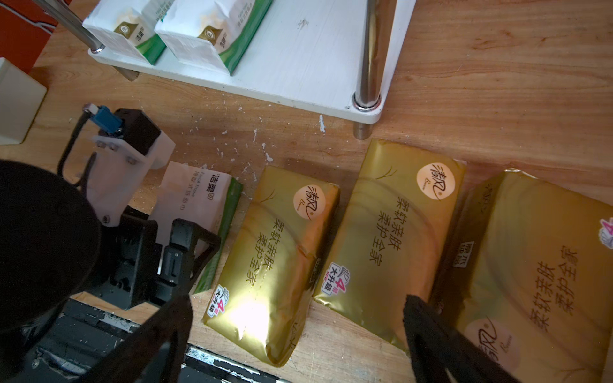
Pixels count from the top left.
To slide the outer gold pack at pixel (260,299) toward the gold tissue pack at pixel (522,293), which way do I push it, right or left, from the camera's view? right
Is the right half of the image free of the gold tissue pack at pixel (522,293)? no
